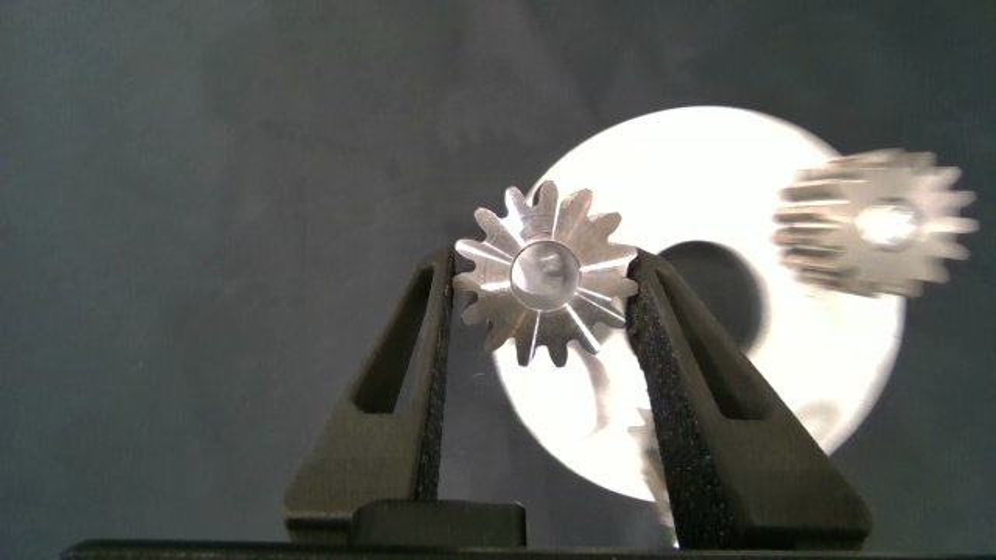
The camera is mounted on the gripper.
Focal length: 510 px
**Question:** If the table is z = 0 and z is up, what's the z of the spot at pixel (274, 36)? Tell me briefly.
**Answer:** Its height is 0.0 inches.

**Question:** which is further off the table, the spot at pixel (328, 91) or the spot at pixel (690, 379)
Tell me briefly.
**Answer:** The spot at pixel (690, 379) is higher.

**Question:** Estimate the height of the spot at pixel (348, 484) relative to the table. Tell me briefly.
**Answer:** Its height is 4.5 inches.

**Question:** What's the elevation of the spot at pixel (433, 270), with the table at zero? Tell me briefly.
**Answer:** Its height is 2.7 inches.

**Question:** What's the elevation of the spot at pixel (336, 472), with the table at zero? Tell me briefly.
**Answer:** Its height is 4.5 inches.

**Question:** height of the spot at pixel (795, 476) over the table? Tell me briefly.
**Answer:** It's 4.4 inches up.

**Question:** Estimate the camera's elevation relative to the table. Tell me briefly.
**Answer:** The camera is at 7.0 inches.

